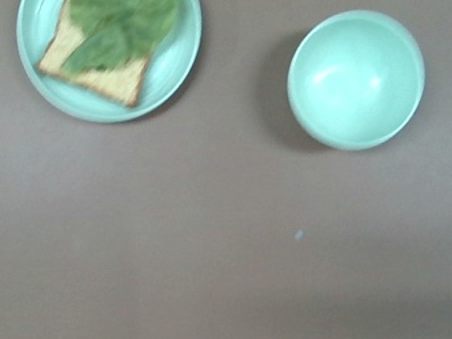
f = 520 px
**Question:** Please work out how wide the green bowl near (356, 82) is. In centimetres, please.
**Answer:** About 14.0 centimetres, judging by the image.

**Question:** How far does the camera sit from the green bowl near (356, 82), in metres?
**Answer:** Maybe 0.561 metres.

